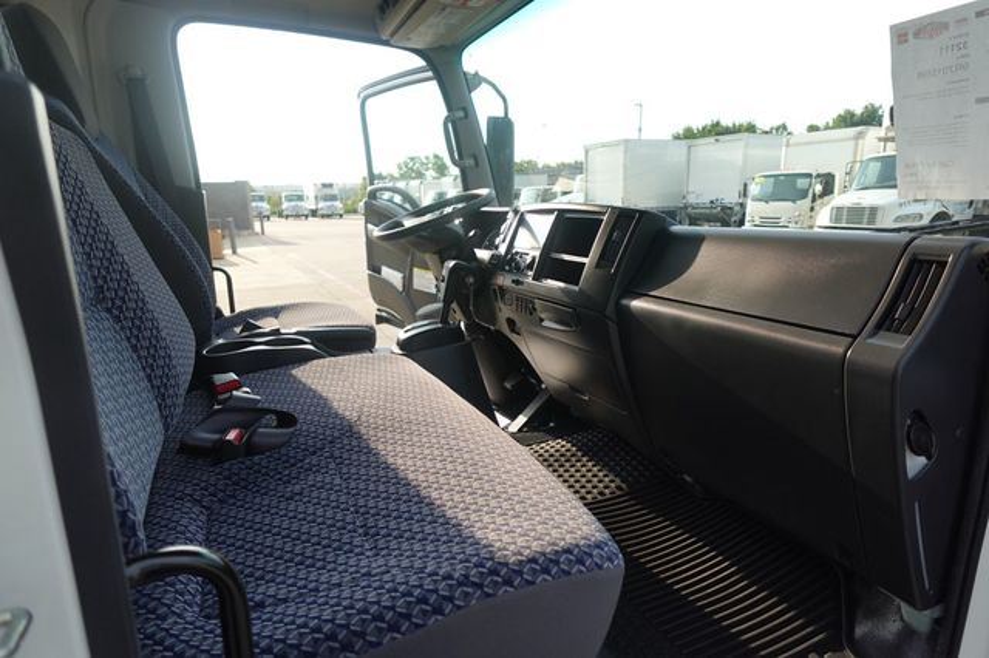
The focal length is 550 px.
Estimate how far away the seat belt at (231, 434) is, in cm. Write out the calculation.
Edges: (179, 443), (298, 422)
Actual size: about 21.5 cm
Size in the image = sqrt((298 - 179)^2 + (443 - 422)^2) = 121 px
Depth = focal length * actual size / size in the image = 550 * 21.5 / 121 = 97.7 cm
